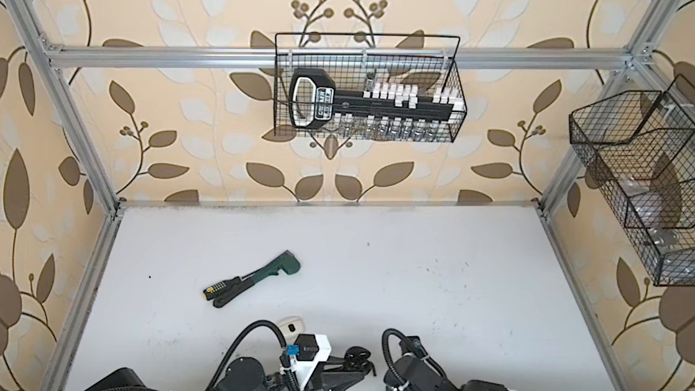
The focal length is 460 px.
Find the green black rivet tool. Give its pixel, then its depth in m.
(287, 264), 1.086 m
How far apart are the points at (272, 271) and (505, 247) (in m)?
0.582
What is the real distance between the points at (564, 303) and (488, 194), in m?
0.355
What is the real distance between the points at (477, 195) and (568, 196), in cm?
22.6
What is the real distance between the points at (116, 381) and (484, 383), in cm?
46.9
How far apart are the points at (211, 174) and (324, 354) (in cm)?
68.2
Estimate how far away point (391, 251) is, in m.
1.122
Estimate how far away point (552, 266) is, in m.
1.105
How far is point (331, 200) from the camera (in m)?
1.258
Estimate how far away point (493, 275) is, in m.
1.089
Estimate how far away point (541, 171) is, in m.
1.179
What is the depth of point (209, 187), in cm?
122.1
